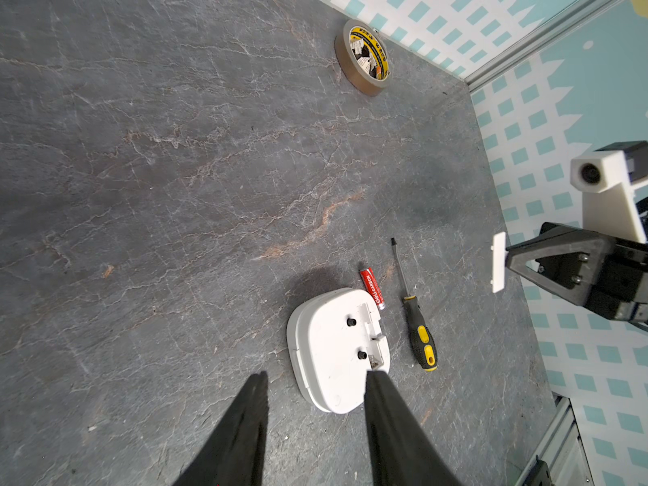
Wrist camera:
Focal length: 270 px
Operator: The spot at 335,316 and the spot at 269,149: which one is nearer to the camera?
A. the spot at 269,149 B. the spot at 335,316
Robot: B.
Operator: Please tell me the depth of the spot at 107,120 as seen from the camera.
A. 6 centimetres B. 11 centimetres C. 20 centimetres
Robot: C.
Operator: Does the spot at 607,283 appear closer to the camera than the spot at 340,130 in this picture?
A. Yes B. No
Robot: A.
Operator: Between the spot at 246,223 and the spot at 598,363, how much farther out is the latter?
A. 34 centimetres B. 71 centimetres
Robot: A.
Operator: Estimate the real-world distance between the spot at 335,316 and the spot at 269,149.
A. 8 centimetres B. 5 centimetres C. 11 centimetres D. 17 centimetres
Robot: D.
